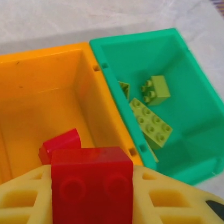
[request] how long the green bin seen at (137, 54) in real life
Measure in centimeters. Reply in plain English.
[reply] End to end, the green bin seen at (137, 54) spans about 18.6 centimeters.
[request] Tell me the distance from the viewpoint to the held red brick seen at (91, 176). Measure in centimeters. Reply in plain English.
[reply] The z-distance from the camera to the held red brick seen at (91, 176) is 7.1 centimeters.
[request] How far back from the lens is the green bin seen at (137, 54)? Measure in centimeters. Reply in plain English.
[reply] The green bin seen at (137, 54) appears at a camera distance of 27.0 centimeters.
